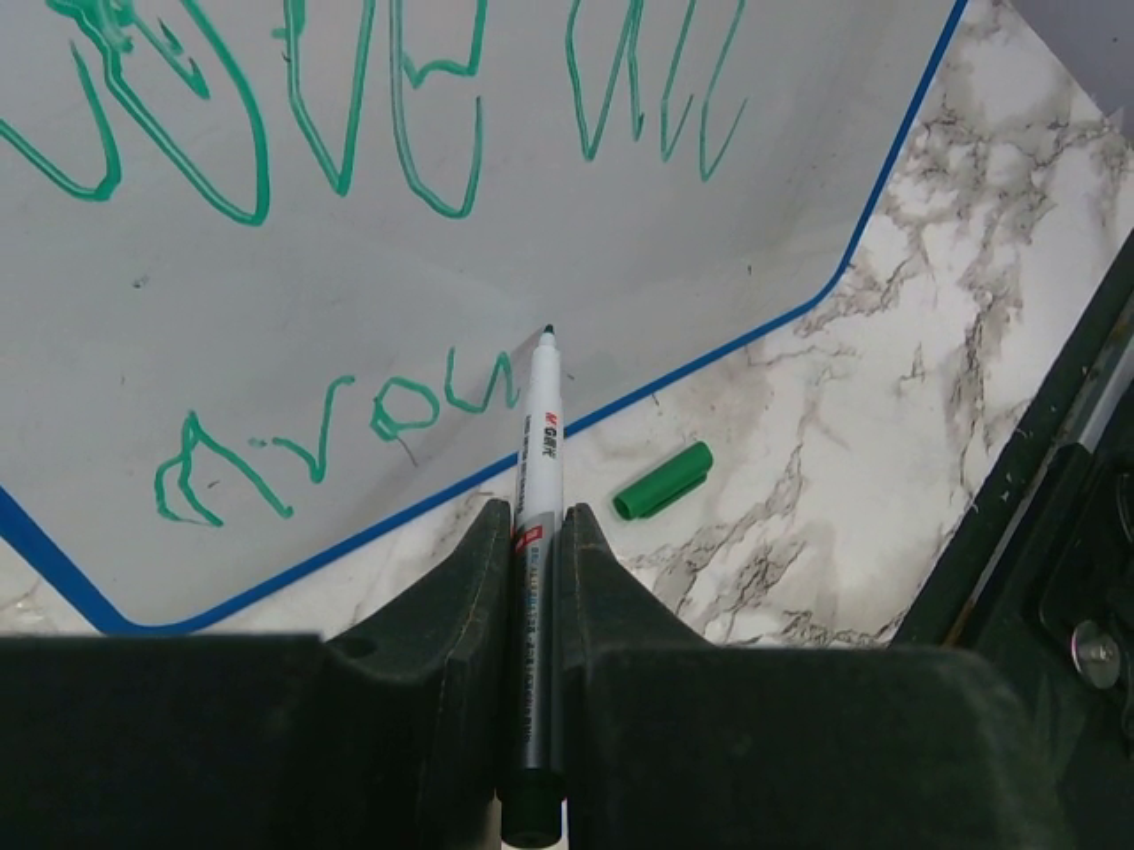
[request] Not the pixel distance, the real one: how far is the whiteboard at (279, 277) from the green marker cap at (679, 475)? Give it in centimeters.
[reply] Around 16.1 centimeters.
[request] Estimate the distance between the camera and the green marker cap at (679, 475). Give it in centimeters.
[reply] Around 25.7 centimeters.
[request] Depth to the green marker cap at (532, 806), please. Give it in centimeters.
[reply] Around 9.1 centimeters.
